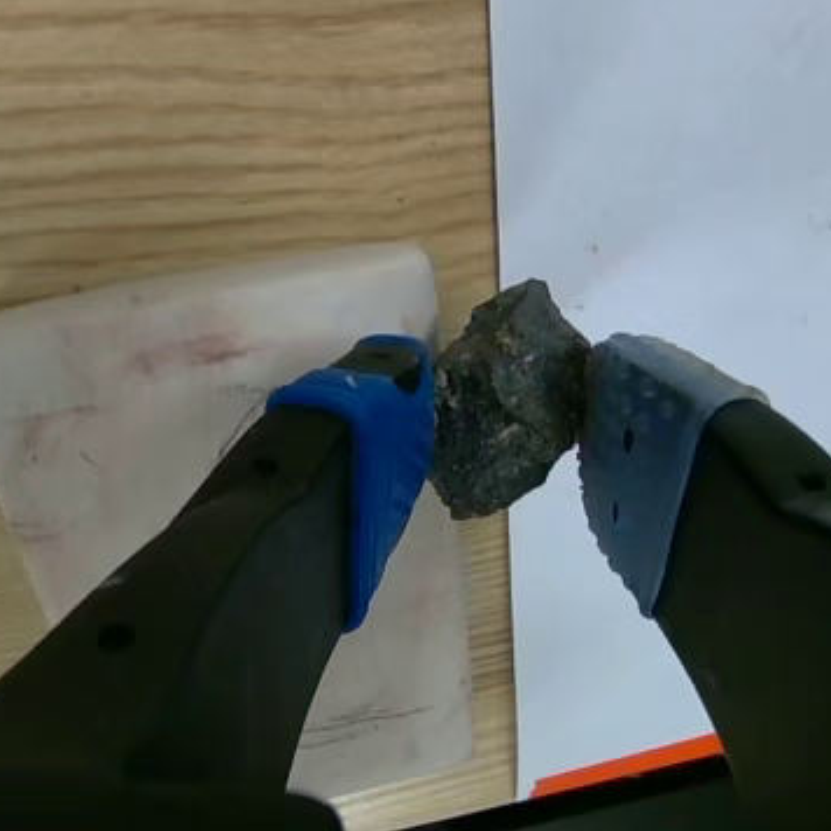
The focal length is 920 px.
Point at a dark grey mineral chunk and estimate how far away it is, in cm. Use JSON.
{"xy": [507, 381], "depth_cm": 13.0}
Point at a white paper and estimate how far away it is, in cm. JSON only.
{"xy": [820, 38], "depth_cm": 12.6}
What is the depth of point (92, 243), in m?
0.117
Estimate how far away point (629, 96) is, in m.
0.124
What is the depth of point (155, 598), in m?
0.079
